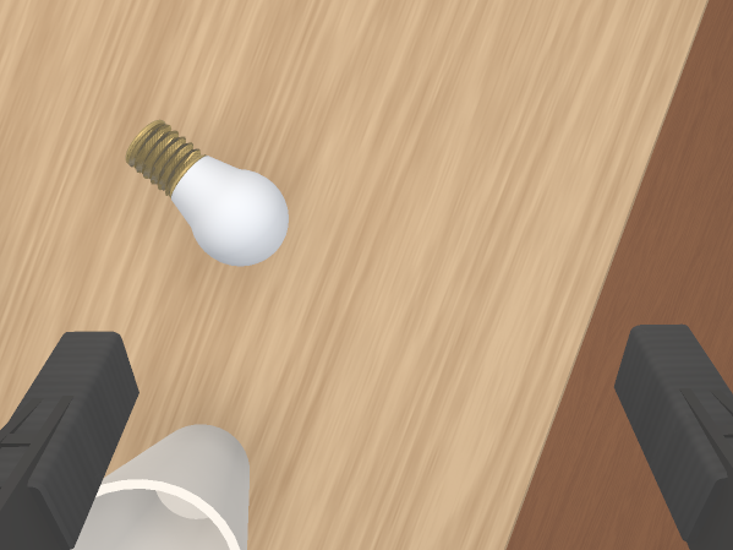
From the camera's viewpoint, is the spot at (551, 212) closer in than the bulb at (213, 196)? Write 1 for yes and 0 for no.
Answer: 0
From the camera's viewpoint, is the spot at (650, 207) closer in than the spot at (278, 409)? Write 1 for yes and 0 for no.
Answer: 0
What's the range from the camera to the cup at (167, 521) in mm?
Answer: 289 mm.
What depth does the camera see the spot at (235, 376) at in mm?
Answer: 303 mm.
